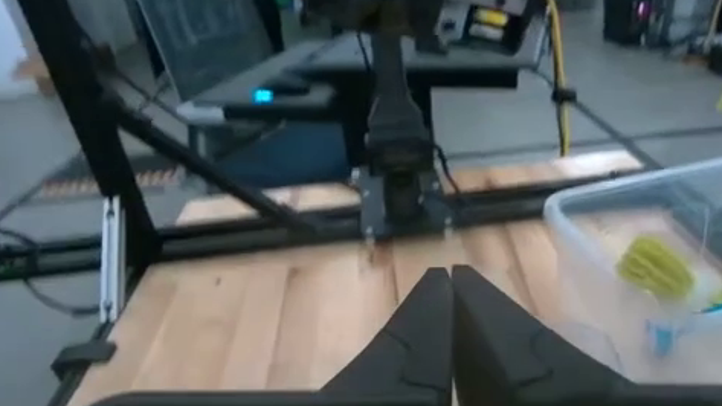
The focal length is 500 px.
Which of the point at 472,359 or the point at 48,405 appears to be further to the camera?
the point at 48,405

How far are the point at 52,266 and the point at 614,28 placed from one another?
5.170 metres

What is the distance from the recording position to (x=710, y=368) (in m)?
0.368

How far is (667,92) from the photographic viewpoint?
331.7 cm

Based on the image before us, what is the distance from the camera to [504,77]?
2.999 ft

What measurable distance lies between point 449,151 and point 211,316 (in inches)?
92.36

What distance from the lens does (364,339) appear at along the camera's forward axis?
1.716ft

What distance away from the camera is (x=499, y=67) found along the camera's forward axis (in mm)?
902

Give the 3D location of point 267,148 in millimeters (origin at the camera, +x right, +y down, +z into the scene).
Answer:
(-261, -154, 1434)

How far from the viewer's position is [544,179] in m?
0.773

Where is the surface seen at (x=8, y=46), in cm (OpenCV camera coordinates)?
(-321.6, -143.6, 478.3)

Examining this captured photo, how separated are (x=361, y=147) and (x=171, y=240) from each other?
0.490 m

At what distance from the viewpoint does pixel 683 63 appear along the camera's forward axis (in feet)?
12.610

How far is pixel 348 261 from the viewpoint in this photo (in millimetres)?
649

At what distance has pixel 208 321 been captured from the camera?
22.98 inches

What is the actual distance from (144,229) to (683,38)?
4.907 meters

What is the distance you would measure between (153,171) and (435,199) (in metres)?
2.466

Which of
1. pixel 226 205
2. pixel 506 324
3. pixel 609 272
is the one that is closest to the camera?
pixel 506 324

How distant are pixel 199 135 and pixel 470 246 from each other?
3.469 ft

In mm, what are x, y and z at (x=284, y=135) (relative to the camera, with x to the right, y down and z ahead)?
(-220, -199, 1472)

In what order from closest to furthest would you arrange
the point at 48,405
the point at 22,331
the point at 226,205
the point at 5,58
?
the point at 48,405 → the point at 22,331 → the point at 226,205 → the point at 5,58

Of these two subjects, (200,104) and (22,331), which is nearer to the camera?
(22,331)

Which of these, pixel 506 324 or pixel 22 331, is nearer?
pixel 506 324
